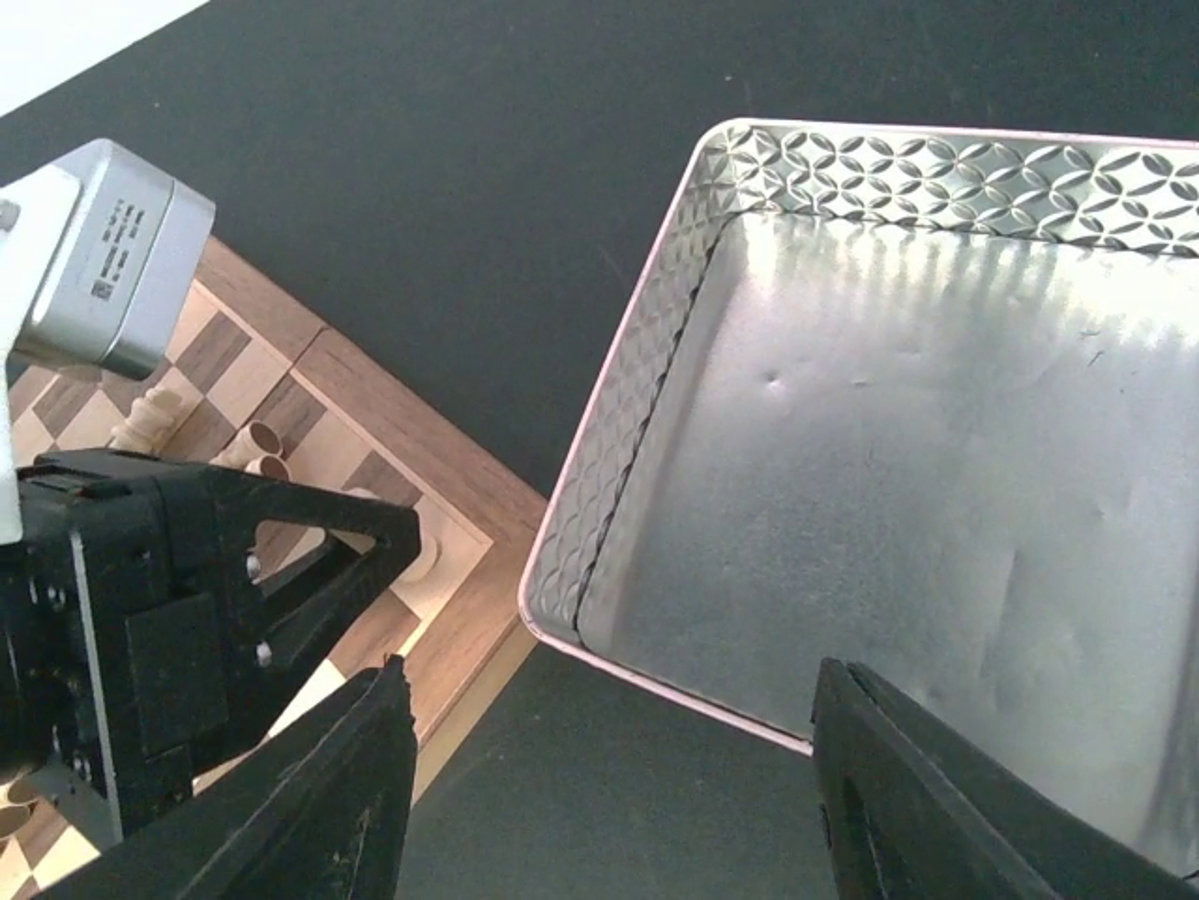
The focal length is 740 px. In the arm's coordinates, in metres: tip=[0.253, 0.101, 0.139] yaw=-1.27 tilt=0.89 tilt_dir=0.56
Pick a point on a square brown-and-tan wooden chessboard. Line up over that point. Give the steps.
Square brown-and-tan wooden chessboard: at (251, 357)
Spot straight below the gripper: (733, 732)
Offset right in the image ≈ -0.186 m
Offset up in the image ≈ 0.146 m
Image right, in the arm's axes = (cos(yaw), sin(yaw)) = (cos(-1.27), sin(-1.27)) = (0.296, -0.955)
Image up, in the arm's axes = (-sin(yaw), cos(yaw)) = (0.955, 0.296)
Move = offset right * image right + offset up * image up = -0.186 * (0.296, -0.955) + 0.146 * (0.955, 0.296) = (0.084, 0.221) m
Target = tip + move = (0.253, 0.101) + (0.084, 0.221) = (0.337, 0.322) m
Length of the move = sqrt(0.084^2 + 0.221^2) = 0.236 m
Lined up to begin with (within 0.02 m)? 0.236 >= 0.02, so no
